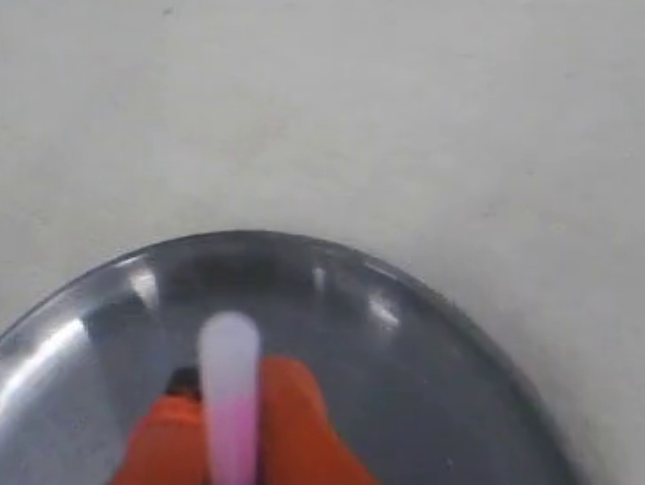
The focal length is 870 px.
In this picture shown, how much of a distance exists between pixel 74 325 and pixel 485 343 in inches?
5.46

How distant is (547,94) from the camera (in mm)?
314

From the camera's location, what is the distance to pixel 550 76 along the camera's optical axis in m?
0.317

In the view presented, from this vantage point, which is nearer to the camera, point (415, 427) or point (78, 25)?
point (415, 427)

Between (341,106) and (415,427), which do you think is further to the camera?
(341,106)

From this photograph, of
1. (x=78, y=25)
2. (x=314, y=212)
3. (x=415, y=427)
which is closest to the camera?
(x=415, y=427)

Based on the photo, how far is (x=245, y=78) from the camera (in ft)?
1.187

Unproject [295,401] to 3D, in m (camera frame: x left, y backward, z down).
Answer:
(0.003, -0.106, 0.019)

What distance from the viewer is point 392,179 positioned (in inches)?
12.44

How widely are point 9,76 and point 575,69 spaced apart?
0.863ft

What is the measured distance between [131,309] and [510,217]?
0.432 ft

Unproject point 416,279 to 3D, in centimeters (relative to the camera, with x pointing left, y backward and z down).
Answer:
(-3.0, -28.8, 1.2)

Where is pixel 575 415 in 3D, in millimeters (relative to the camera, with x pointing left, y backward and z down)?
(-72, -265, 49)

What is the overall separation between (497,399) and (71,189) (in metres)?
0.204

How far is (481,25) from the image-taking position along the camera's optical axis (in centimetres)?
33.5

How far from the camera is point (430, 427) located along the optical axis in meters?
0.258

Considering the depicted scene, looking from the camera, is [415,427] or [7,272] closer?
[415,427]

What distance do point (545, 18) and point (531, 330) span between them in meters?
0.122

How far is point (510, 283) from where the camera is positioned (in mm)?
286

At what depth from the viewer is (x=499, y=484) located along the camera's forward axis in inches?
9.72

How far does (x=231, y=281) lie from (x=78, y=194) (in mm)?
108

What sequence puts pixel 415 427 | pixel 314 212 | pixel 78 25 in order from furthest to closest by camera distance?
pixel 78 25 → pixel 314 212 → pixel 415 427

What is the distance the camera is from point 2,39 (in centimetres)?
43.0
